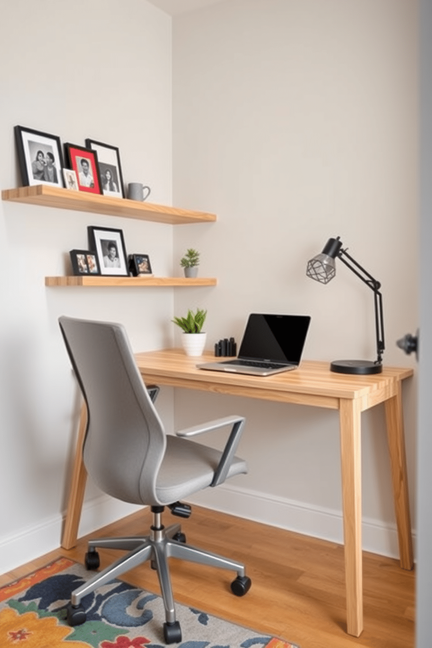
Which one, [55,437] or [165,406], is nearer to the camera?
[55,437]

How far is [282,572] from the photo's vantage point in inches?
91.1

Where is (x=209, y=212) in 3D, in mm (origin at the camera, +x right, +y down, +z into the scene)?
(-32, -567, 2979)

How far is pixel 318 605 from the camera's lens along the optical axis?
2.08 m

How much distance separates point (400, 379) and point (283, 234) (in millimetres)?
864

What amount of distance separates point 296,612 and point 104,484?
805 millimetres

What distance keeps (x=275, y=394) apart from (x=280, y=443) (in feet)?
2.34

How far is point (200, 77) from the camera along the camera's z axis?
9.71ft

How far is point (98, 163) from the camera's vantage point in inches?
103

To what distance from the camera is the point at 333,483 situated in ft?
8.60

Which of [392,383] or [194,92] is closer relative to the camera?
[392,383]

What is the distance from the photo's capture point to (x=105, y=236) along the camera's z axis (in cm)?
266

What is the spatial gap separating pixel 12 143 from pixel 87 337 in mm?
934

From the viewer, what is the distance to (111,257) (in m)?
2.67

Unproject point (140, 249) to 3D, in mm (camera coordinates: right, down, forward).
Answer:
(-374, -370, 2914)

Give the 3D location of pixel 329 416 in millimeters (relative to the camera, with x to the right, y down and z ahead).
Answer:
(510, 416, 2627)

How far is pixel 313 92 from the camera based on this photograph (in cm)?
260

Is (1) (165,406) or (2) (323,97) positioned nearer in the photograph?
(2) (323,97)

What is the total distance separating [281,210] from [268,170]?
0.21 metres

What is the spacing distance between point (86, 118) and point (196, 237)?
0.80 m

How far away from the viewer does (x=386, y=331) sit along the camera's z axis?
2.45 metres
